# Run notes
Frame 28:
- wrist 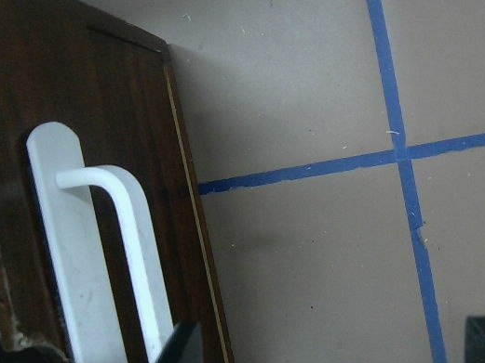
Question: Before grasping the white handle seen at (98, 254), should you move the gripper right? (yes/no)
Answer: No

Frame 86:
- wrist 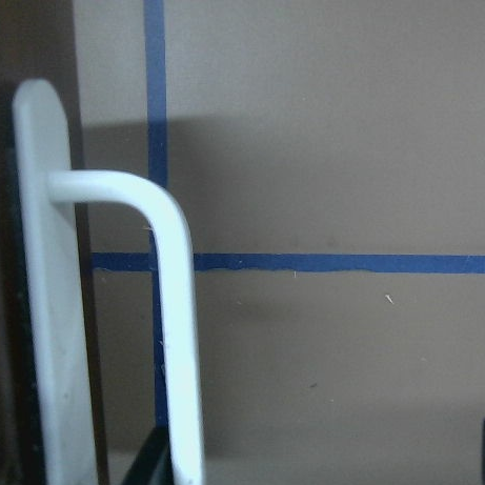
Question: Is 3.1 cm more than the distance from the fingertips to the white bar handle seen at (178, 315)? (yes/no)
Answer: No

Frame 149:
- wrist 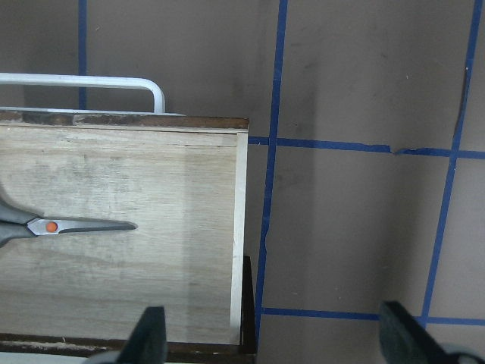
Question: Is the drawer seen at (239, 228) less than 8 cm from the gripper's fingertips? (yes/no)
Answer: No

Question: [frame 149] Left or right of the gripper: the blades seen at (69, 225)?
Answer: left

